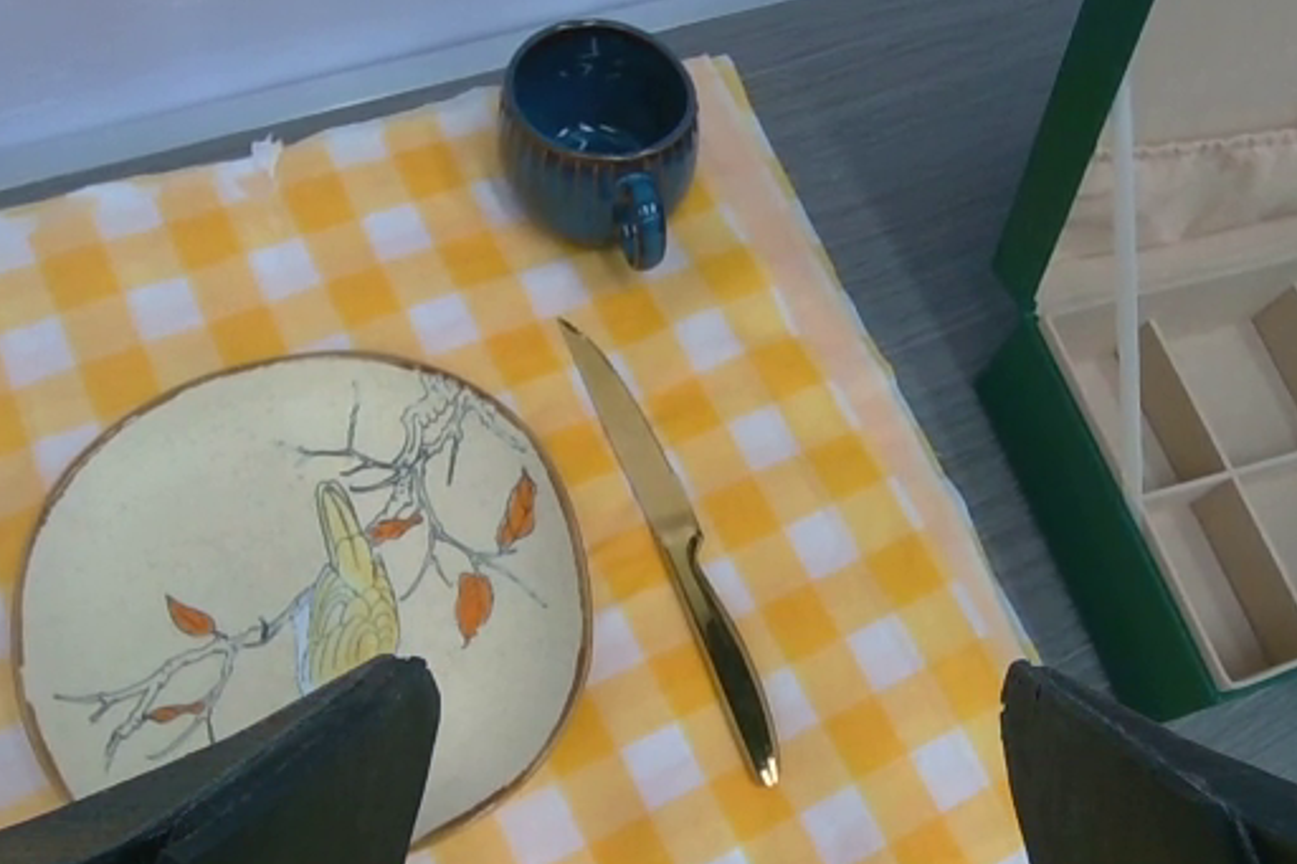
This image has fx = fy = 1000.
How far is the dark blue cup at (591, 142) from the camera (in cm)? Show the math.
True span ≈ 9.0 cm
Edge pixels: (559, 231), (634, 29)
Span in the image = sqrt((634 - 559)^2 + (231 - 29)^2) = 215 px
Distance from the camera = focal length * true span / span in the image = 1000 * 9.0 / 215 = 41.9 cm
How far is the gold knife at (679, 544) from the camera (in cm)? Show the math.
True span ≈ 19.9 cm
Edge pixels: (592, 340), (778, 775)
Span in the image = sqrt((778 - 592)^2 + (775 - 340)^2) = 473 px
Distance from the camera = focal length * true span / span in the image = 1000 * 19.9 / 473 = 42.1 cm
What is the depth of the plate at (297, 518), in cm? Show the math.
True span ≈ 19.4 cm
Edge pixels: (29, 552), (588, 618)
Span in the image = sqrt((588 - 29)^2 + (618 - 552)^2) = 563 px
Distance from the camera = focal length * true span / span in the image = 1000 * 19.4 / 563 = 34.5 cm
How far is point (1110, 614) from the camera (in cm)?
40.6
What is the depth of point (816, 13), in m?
0.520
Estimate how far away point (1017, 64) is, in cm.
53.1
